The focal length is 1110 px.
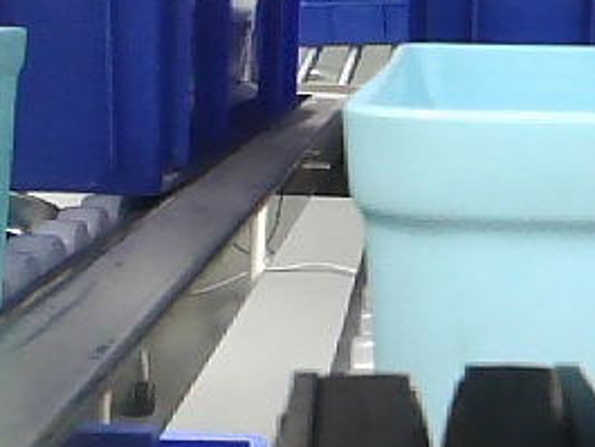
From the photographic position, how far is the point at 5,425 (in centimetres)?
33.0

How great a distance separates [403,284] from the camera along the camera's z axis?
0.22m

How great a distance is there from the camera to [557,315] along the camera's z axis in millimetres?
215

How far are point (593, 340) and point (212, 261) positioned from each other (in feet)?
0.99

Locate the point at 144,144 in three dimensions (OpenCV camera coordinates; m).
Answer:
(-0.079, -0.041, 0.591)

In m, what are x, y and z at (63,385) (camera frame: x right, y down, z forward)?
(-0.070, 0.049, 0.357)

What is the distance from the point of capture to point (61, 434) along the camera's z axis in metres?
0.33

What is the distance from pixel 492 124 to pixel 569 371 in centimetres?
8.7

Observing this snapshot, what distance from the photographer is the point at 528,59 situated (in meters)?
0.41

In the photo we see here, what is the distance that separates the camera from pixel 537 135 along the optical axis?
200 mm

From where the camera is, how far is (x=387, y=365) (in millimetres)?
234

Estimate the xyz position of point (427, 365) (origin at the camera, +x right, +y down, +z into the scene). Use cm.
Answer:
(2.6, 2.9, 22.7)

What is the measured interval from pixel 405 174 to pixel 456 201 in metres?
0.01

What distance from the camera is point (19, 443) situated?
319 millimetres

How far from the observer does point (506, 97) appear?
410 mm
